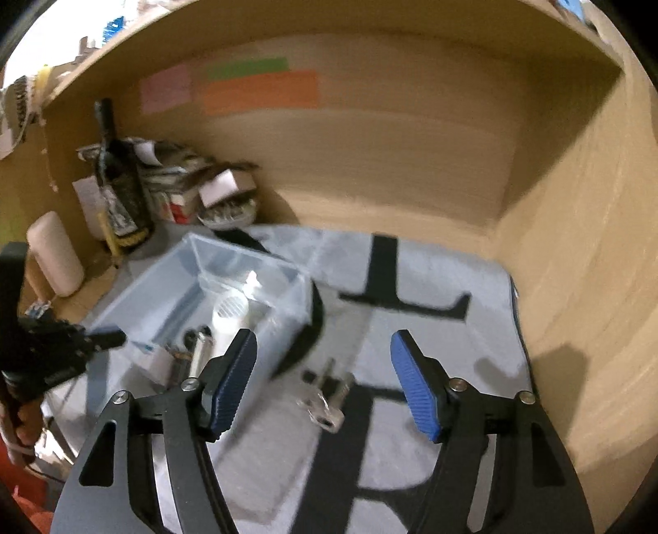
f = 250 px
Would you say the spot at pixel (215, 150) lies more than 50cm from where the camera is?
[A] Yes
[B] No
[B]
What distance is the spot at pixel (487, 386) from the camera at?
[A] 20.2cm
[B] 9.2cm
[A]
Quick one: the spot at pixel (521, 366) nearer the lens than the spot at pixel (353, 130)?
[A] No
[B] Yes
[B]
